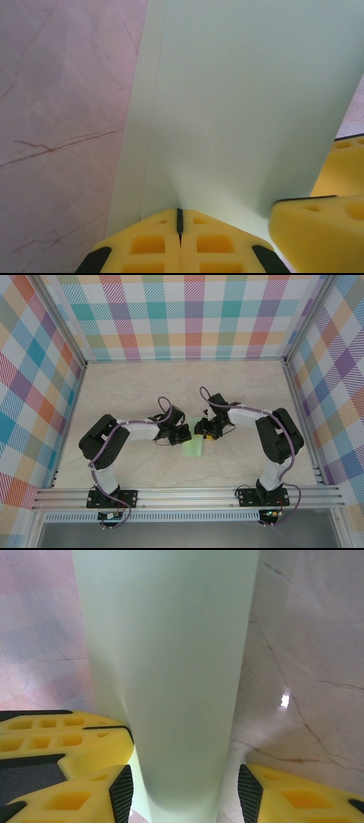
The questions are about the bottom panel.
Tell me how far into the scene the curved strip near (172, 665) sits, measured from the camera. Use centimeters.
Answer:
8.5 centimeters
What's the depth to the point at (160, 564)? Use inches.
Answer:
2.8 inches
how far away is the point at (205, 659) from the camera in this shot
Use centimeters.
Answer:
7.7 centimeters
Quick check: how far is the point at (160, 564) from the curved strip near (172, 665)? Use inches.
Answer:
1.3 inches
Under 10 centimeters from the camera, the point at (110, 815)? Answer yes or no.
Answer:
yes
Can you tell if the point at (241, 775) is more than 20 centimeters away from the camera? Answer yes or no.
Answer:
no
